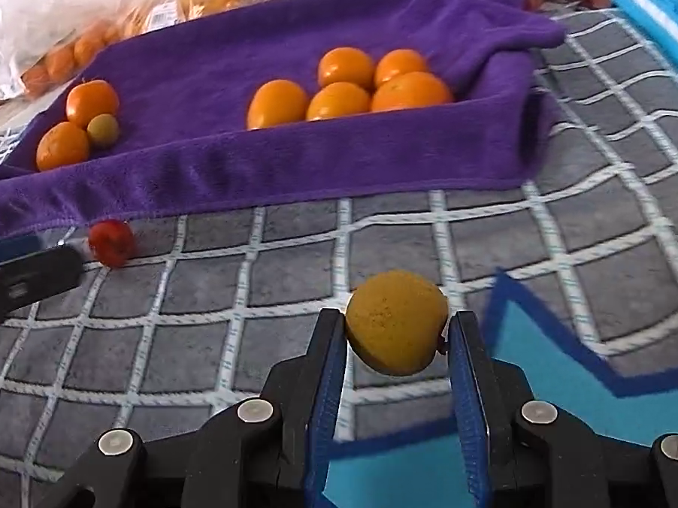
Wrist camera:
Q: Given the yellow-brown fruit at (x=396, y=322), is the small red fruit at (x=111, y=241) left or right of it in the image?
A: left
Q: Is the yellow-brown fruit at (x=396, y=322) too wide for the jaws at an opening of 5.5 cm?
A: no
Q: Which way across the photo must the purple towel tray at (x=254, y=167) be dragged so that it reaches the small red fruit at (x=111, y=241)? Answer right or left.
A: left
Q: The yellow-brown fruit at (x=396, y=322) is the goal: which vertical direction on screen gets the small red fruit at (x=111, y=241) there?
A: down
